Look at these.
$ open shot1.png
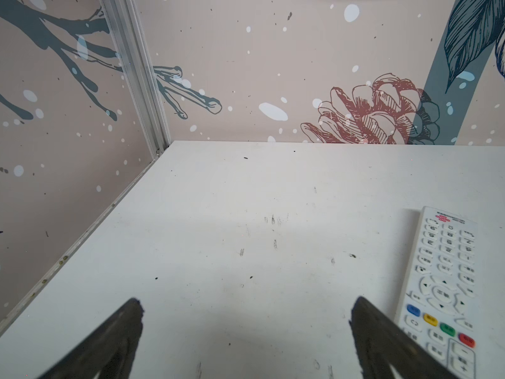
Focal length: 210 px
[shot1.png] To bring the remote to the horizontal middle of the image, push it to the left.
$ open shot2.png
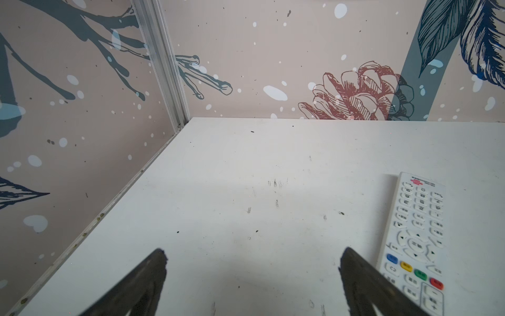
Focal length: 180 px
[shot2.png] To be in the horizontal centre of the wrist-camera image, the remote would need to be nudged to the left.
